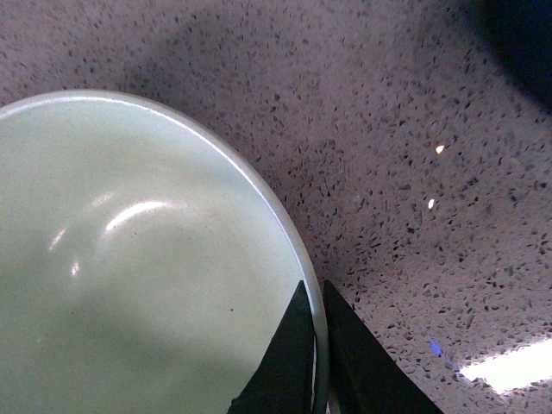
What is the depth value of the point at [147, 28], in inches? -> 5.7 in
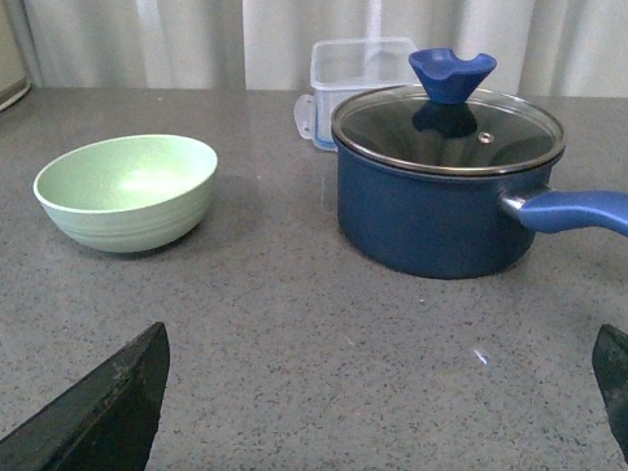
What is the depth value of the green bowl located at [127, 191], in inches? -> 17.6 in
